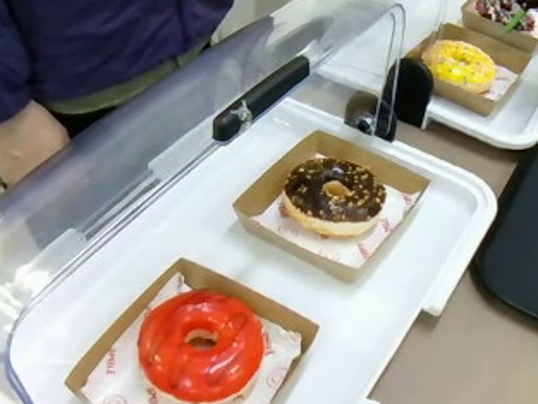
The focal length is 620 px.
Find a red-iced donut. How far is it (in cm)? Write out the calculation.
Pixel: (201, 341)
Opposite edges: (140, 347), (263, 347)
Apparent span = 263 - 140 = 123 px
Actual span ≈ 9.0 cm
Distance = focal length × actual span / apparent span = 620 × 9.0 / 123 = 45.4 cm
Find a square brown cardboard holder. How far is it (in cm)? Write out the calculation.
Pixel: (255, 202)
Opposite edges: (268, 169), (400, 236)
Apparent span = √((400 - 268)² + (236 - 169)²) = 148 px
Actual span ≈ 13.8 cm
Distance = focal length × actual span / apparent span = 620 × 13.8 / 148 = 57.8 cm
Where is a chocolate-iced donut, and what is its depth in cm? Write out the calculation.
Pixel: (330, 195)
Opposite edges: (285, 182), (381, 211)
Apparent span = √((381 - 285)² + (211 - 182)²) = 100 px
Actual span ≈ 9.0 cm
Distance = focal length × actual span / apparent span = 620 × 9.0 / 100 = 55.8 cm
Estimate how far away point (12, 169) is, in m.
0.68
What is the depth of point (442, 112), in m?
0.68
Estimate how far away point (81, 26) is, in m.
0.60
